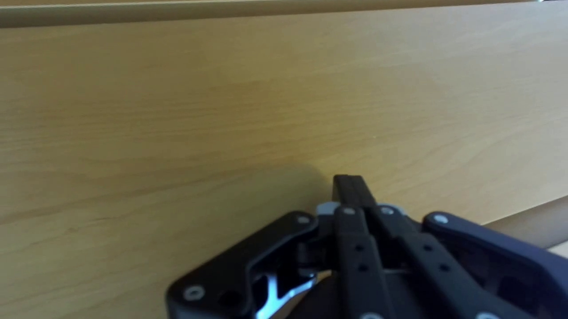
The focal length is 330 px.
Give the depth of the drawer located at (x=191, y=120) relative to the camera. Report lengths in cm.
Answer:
17.5 cm.
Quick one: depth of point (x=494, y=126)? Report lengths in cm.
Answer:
23.3 cm.
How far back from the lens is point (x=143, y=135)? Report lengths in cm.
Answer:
16.7 cm.
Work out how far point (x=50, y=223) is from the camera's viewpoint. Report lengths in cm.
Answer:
14.9 cm.
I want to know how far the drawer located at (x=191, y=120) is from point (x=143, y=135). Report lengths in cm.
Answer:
2.5 cm.
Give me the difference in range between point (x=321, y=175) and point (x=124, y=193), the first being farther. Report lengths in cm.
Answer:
3.0 cm.
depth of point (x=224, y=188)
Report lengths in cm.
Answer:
17.3 cm.
